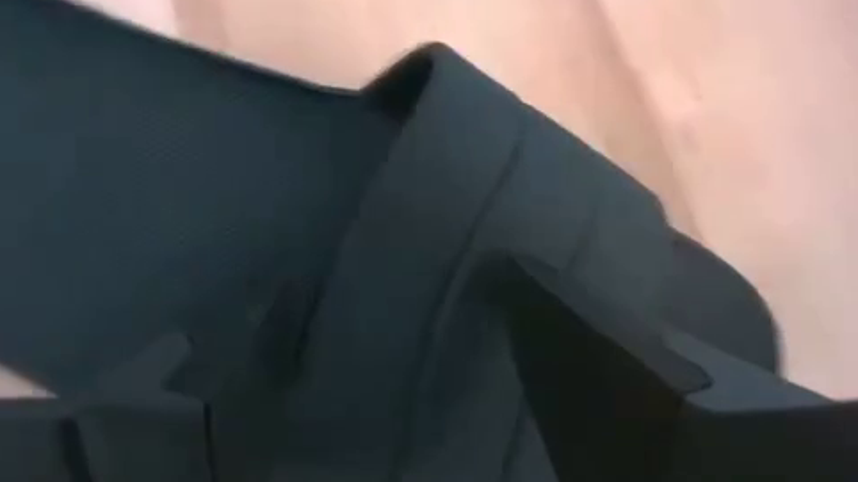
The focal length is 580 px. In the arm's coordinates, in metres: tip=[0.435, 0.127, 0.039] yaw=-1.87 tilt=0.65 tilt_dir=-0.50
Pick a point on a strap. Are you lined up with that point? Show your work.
Strap: at (412, 205)
Going straight down, the gripper lands at: (411, 272)
Error right in the image ≈ -0.001 m
Error up in the image ≈ 0.012 m
Image right, in the arm's axes = (cos(yaw), sin(yaw)) = (cos(-1.87), sin(-1.87)) = (-0.295, -0.956)
Image up, in the arm's axes = (-sin(yaw), cos(yaw)) = (0.956, -0.295)
Move = error right · image right + error up · image up = -0.001 · (-0.295, -0.956) + 0.012 · (0.956, -0.295) = (0.012, -0.003) m
Goal = tip + move = (0.435, 0.127) + (0.012, -0.003) = (0.447, 0.124) m
Distance to move = √(0.012² + (-0.003)²) = 0.012 m
Lined up (within 0.02 m)? 0.012 < 0.02, so yes
